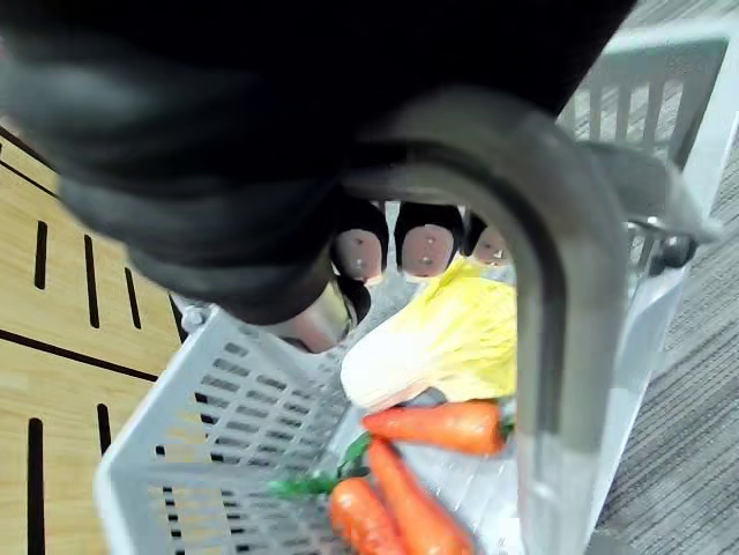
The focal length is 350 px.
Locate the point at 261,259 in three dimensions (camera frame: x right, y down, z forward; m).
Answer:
(-0.019, -0.006, 0.065)

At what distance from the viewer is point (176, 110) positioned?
4.5 cm

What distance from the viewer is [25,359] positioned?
50.9 cm

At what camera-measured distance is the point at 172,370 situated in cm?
26.1

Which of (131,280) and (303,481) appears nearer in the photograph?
(303,481)

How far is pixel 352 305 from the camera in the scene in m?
0.107

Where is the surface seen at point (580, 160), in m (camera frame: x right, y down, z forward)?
(0.031, -0.019, 0.050)

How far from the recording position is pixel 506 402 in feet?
0.949

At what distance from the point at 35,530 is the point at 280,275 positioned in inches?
21.17

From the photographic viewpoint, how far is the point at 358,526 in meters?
0.288

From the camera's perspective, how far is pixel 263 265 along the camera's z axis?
6.7cm

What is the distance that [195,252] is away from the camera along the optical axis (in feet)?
0.200

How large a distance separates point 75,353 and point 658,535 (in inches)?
36.97

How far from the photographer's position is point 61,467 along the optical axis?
1.478 feet

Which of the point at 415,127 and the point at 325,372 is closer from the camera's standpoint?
the point at 415,127

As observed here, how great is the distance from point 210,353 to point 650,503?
0.613 m

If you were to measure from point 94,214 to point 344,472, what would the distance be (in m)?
0.347

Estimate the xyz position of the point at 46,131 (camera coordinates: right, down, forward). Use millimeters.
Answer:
(-43, -22, 47)

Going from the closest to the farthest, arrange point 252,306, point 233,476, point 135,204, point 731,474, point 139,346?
1. point 135,204
2. point 252,306
3. point 233,476
4. point 731,474
5. point 139,346

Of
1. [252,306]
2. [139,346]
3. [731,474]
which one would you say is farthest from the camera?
[139,346]

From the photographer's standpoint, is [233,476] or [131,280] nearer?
[233,476]

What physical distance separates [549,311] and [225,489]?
0.302 m

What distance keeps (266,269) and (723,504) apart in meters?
0.703
